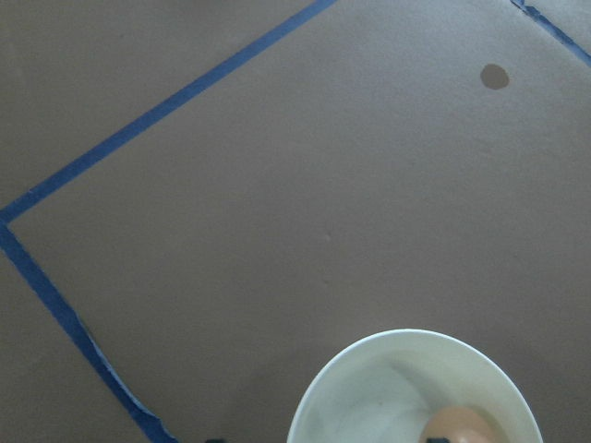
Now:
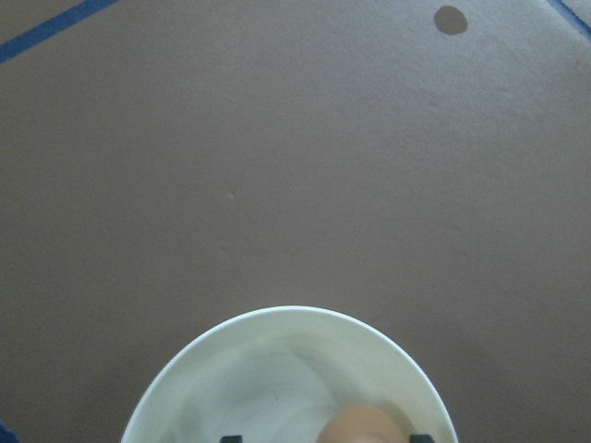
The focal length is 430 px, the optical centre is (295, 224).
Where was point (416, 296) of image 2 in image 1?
[484, 315]
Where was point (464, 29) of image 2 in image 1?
[507, 84]
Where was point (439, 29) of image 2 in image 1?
[485, 85]
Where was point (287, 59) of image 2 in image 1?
[362, 119]
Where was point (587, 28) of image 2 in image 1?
out of view
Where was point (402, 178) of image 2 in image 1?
[465, 216]
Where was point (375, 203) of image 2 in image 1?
[444, 238]
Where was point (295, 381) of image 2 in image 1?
[394, 389]
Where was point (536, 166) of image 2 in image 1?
[576, 200]
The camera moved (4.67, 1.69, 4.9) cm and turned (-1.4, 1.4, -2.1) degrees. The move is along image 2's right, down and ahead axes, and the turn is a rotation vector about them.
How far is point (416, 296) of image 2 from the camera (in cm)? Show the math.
Same point in image 1: (484, 315)
Lens distortion: small
Corrected for the turn = (484, 315) rotated by (1.4, -1.4, 2.1) degrees = (467, 310)
Disparity in x = 467 - 416 = 51 px
Pixels from centre = 467 - 295 = 172 px
Depth = (focal length * move right - pixels from centre * move ahead) / disparity = (430 * 4.67 - 172 * 4.9) / 51 = (2008.1 - 842.8) / 51 = 1165.3 / 51 = 22.8 cm
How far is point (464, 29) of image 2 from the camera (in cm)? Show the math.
Same point in image 1: (507, 84)
Lens distortion: small
Corrected for the turn = (507, 84) rotated by (1.4, -1.4, 2.1) degrees = (501, 82)
Disparity in y = 82 - 29 = 53 px
Pixels from centre = 82 - 224 = -142 px
Depth = (focal length * move down - pixels from centre * move ahead) / disparity = (430 * 1.69 - (-142) * 4.9) / 53 = (726.7 - (-695.8)) / 53 = 1422.5 / 53 = 26.8 cm
